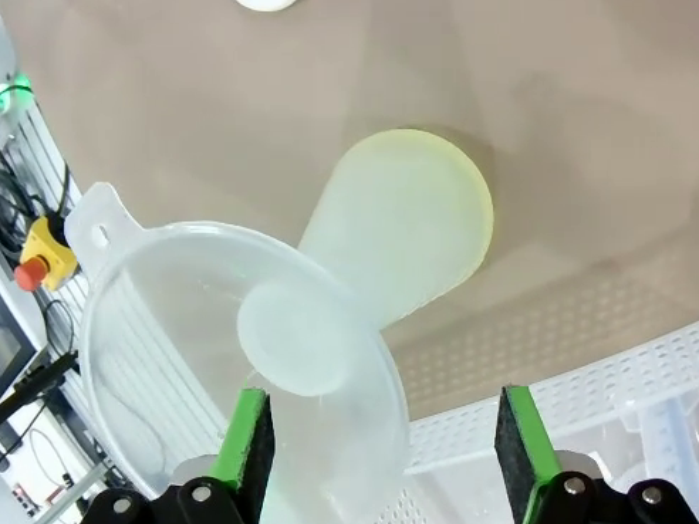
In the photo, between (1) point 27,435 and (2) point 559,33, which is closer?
(2) point 559,33

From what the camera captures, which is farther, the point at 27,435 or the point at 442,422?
the point at 27,435

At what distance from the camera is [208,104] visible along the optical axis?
34.4 cm

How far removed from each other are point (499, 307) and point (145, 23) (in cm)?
32.6

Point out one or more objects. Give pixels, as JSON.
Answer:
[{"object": "funnel", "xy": [249, 379]}]

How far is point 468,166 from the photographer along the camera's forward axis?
11.53 inches

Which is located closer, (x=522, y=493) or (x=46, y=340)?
(x=522, y=493)

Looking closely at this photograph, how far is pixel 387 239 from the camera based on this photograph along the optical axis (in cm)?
33.1

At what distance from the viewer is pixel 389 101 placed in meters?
0.299

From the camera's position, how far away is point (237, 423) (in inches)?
4.87

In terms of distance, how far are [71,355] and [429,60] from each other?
2.132ft

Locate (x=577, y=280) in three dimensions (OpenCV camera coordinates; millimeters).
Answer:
(141, 11, 298)

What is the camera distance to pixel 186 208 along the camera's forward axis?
38.4cm

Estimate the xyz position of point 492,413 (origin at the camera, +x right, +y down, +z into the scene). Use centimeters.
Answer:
(9.4, 10.0, 32.1)

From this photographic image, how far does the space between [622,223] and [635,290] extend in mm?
44

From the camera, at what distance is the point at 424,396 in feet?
1.220

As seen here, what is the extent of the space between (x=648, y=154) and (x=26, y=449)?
46.66 inches

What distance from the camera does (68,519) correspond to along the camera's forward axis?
0.988 meters
